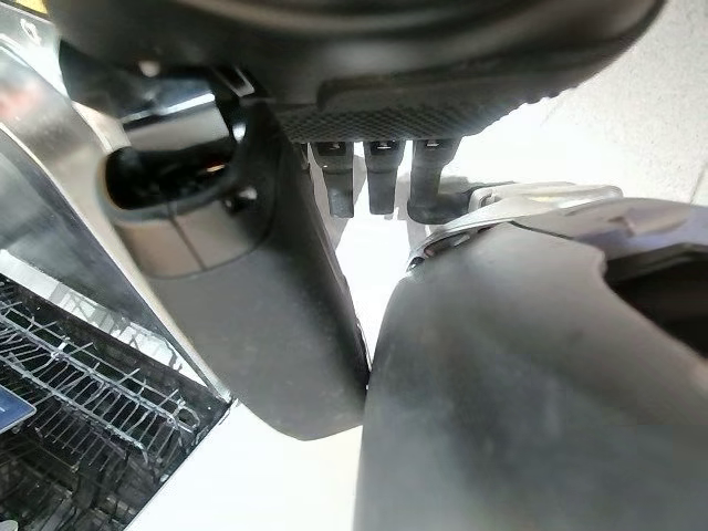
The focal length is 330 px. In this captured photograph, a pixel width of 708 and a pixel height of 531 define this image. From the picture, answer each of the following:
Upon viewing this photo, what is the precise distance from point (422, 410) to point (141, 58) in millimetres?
72

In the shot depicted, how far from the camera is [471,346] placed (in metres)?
0.068

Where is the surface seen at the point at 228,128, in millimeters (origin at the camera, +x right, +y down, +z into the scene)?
(-18, -21, 47)

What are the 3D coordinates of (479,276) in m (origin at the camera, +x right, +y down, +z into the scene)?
(0.033, 0.000, 0.088)

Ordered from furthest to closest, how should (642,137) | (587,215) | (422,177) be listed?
1. (642,137)
2. (422,177)
3. (587,215)

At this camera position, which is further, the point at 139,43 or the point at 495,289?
the point at 495,289

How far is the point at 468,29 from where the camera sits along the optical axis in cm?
4.3

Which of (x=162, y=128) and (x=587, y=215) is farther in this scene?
(x=587, y=215)

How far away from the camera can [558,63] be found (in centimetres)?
4.9

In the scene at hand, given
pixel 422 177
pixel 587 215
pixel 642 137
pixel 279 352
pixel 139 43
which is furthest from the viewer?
pixel 642 137

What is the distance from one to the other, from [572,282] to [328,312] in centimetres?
5.0

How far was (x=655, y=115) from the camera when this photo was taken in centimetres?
52.7

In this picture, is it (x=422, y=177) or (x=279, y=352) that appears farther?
(x=422, y=177)

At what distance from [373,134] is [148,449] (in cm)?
57.7

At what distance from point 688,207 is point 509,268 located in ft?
0.128

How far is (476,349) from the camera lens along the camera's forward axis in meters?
0.067

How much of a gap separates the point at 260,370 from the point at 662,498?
0.202 feet

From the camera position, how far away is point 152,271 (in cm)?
4.8

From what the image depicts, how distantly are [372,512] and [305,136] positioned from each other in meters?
0.077

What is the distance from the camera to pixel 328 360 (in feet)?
0.231

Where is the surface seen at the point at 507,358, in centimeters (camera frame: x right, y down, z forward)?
(2.8, 1.5, 6.1)

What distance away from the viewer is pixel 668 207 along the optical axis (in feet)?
0.251

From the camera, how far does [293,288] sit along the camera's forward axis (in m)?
0.056
